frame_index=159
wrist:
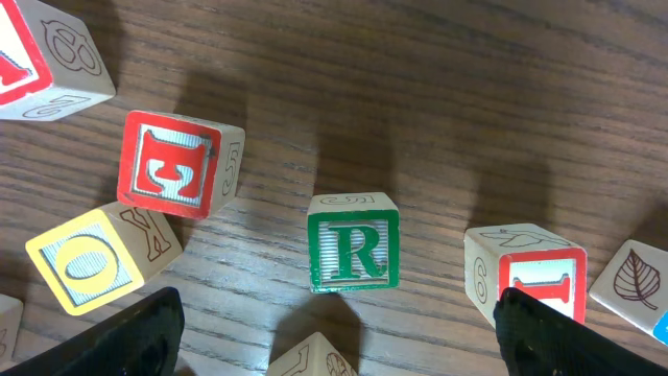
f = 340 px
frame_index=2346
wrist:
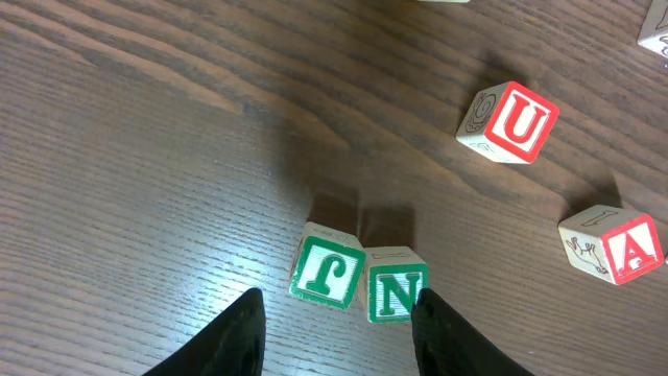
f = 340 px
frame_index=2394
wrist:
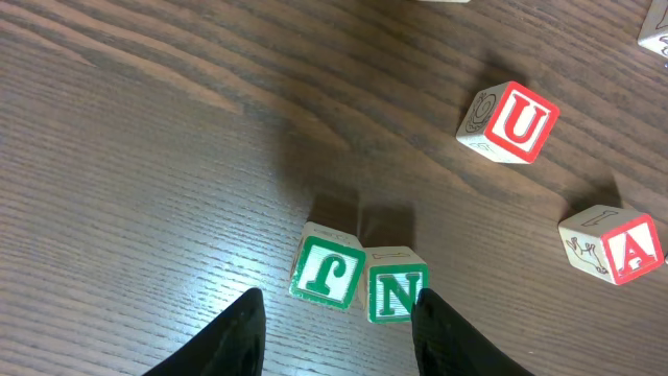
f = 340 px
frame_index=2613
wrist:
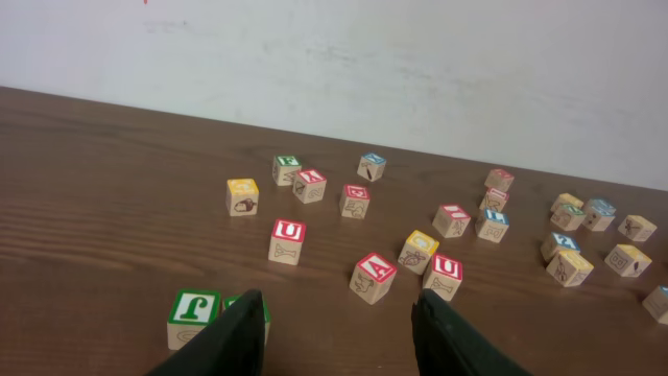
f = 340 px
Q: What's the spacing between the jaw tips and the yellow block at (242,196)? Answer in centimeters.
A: 29.8 cm.
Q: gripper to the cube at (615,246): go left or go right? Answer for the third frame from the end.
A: Right.
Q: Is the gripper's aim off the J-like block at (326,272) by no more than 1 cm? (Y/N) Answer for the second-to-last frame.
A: N.
